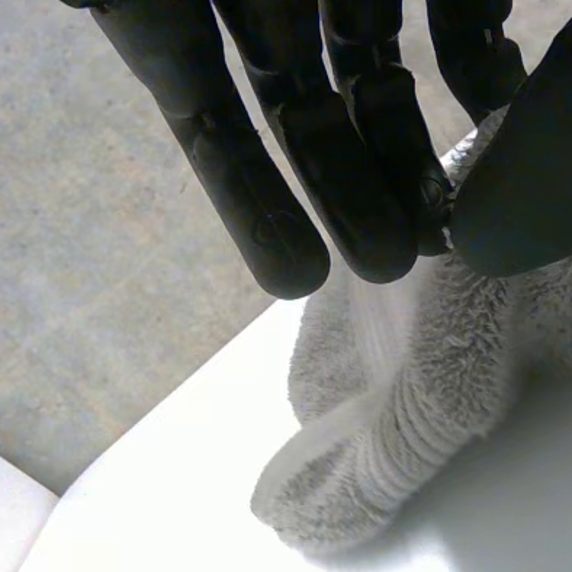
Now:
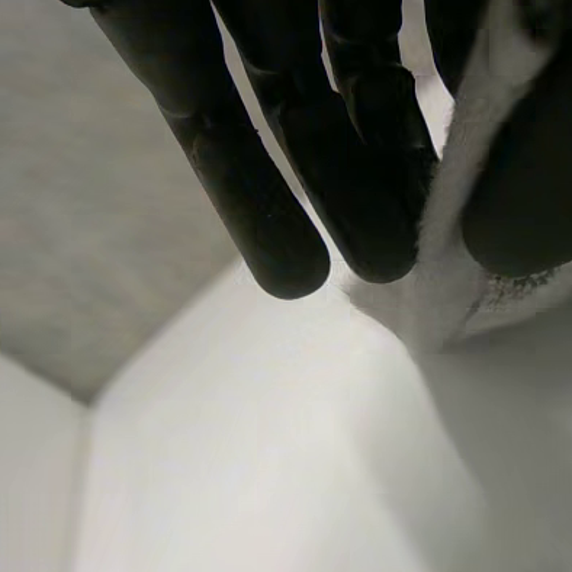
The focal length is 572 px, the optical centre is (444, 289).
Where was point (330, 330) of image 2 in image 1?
[265, 439]
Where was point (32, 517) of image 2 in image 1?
out of view
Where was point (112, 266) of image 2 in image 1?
[99, 344]
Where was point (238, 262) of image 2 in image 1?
[234, 342]
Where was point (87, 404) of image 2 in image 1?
[61, 495]
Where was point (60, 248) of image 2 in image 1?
[45, 324]
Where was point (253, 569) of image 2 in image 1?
out of view
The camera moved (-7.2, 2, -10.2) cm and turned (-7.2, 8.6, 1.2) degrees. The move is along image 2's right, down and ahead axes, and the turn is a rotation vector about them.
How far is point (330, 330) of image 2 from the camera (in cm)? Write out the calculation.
Match in image 1: (265, 439)
Lens distortion: small
Corrected for the turn = (265, 439) rotated by (7.2, -8.6, -1.2) degrees = (174, 375)
Disparity in x = 174 - 330 = -156 px
Pixels from centre = 174 - 444 = -270 px
Depth = (focal length * move right - pixels from centre * move ahead) / disparity = (572 * (-7.2) - (-270) * (-10.2)) / (-156) = (-4118.4 - 2754) / (-156) = -6872.4 / (-156) = 44.1 cm
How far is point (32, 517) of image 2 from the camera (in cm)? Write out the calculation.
Match in image 1: out of view, so can't triangulate
Depth ~ 44.7 cm
